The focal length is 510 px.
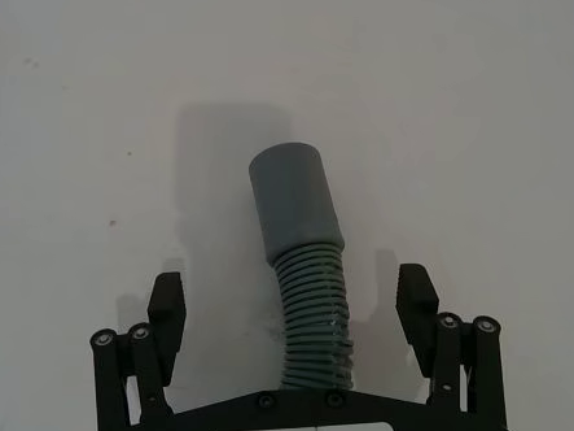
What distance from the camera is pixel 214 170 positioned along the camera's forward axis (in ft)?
0.721

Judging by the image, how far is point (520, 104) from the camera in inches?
9.41

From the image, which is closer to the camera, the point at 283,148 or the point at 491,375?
the point at 491,375

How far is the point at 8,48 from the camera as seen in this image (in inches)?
9.21

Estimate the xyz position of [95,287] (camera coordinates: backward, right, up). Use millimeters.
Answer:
(-199, -75, -28)

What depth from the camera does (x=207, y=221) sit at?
212 mm

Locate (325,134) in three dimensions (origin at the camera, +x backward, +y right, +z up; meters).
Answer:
(-0.228, 0.017, 0.037)

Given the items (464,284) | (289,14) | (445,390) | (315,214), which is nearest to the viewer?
(445,390)

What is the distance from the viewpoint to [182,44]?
0.240 metres

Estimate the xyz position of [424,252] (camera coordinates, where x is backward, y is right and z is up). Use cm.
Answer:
(-21.2, 5.6, -1.5)

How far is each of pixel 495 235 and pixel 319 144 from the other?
3.30 inches

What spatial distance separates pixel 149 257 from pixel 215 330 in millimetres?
39

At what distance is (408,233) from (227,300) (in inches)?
3.14

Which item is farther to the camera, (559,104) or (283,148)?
(559,104)

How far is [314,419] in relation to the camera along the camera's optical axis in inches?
4.25

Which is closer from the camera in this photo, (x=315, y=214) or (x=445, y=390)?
(x=445, y=390)

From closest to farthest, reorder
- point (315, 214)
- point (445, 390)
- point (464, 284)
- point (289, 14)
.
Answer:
point (445, 390) → point (315, 214) → point (464, 284) → point (289, 14)

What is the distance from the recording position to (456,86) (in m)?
0.241

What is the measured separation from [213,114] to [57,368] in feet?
0.396

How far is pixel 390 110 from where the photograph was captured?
0.769ft

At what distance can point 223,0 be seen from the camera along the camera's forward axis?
24.9 cm

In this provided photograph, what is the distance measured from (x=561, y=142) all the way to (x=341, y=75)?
0.344 ft
